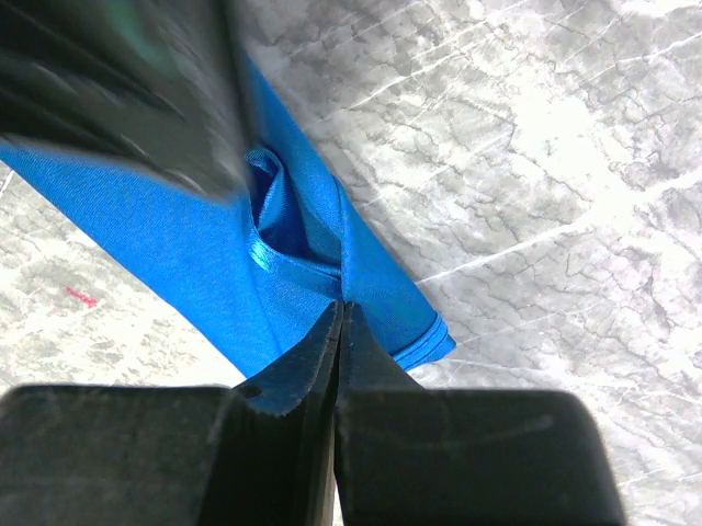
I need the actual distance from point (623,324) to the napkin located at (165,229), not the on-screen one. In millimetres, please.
190 millimetres

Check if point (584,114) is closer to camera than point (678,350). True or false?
true

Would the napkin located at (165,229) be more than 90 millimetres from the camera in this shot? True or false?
true

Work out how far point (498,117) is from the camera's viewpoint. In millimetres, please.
150 millimetres

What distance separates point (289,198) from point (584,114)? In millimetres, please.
106 millimetres

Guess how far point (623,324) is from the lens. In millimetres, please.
179 millimetres

